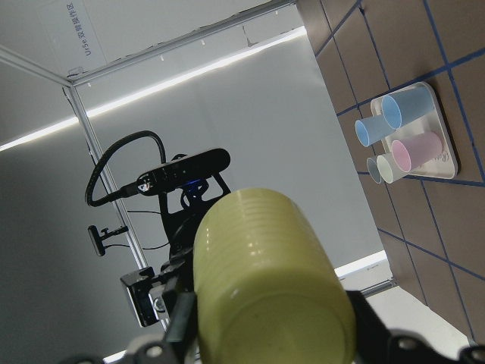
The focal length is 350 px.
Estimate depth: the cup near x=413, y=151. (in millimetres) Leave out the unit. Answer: 762
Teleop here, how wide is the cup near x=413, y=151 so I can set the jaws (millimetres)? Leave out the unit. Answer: 65
